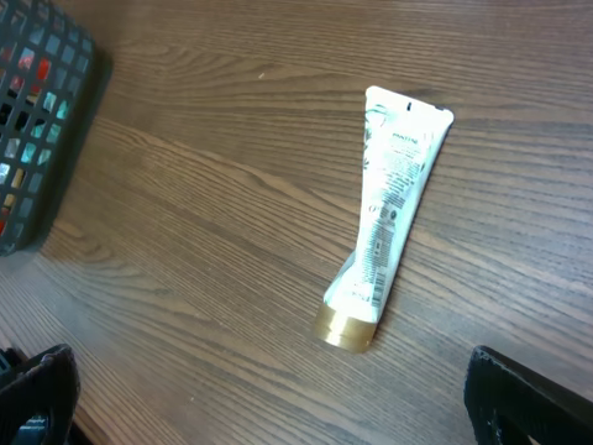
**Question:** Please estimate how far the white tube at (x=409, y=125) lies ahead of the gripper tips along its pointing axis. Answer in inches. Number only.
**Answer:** 9.7

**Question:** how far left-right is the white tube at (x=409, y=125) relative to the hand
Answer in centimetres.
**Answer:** 10.9 right

